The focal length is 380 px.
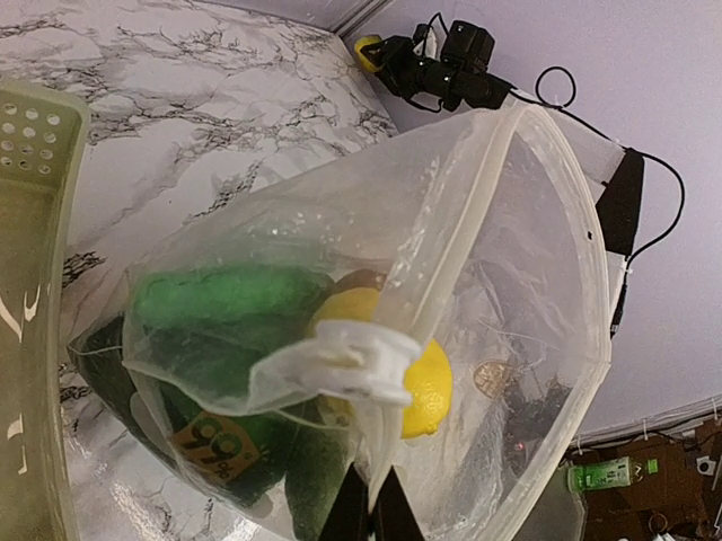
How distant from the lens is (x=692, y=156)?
44.6 centimetres

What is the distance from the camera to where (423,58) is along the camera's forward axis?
0.530m

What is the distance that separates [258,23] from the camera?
0.463m

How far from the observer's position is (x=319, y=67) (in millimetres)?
541

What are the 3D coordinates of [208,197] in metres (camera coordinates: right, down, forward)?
(-0.140, -0.070, 0.309)

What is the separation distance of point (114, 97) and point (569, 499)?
1.039 meters

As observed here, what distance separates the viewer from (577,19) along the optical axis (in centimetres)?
46.7

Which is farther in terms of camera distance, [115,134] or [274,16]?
[274,16]

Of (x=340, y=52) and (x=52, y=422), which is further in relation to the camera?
(x=340, y=52)

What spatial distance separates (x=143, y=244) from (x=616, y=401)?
840 mm

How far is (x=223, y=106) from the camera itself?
1.178 ft

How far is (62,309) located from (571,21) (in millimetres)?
753

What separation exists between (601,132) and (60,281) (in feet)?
2.283

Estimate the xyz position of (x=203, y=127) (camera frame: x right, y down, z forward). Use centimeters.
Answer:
(-16.1, -14.7, 33.0)

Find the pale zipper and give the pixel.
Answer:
[451, 237]

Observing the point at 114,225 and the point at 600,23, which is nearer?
the point at 114,225

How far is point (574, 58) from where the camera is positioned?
0.495m

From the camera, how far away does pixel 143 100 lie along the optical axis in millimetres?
284
